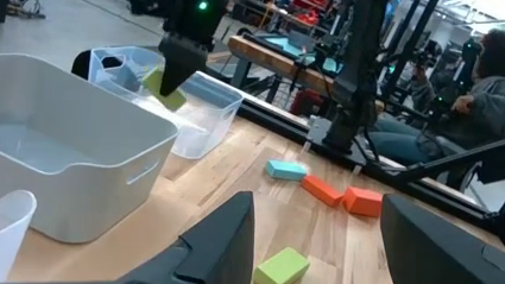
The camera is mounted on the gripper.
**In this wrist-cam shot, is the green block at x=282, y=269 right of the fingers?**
No

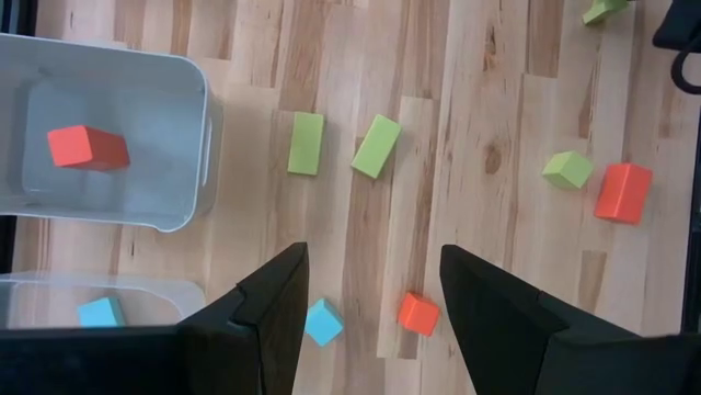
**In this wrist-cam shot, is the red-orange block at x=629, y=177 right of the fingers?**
Yes

